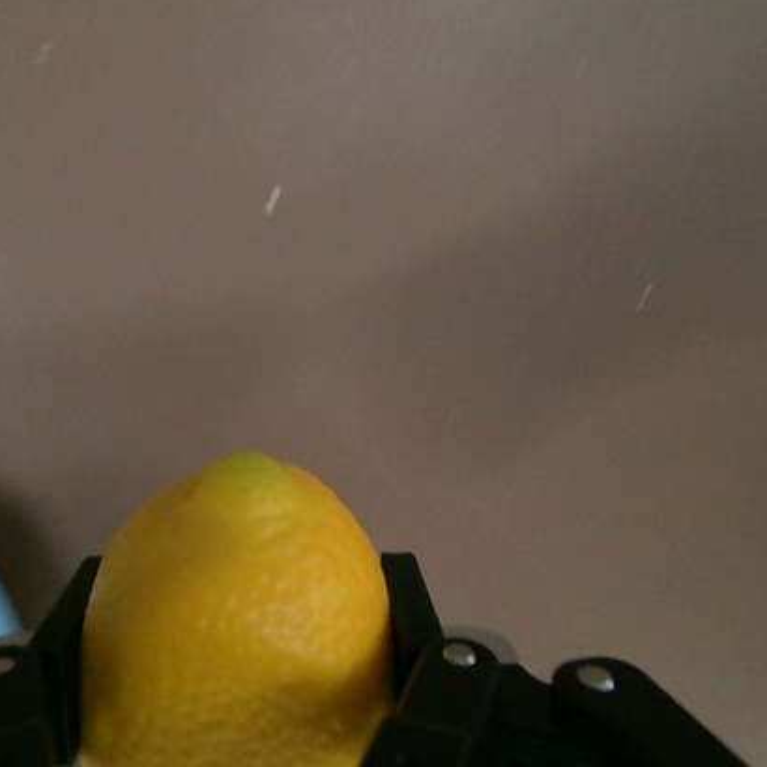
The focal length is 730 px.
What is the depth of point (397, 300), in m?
0.29
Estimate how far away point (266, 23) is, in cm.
27.0
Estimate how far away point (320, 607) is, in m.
0.12
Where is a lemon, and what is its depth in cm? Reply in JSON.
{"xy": [236, 650], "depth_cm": 11.6}
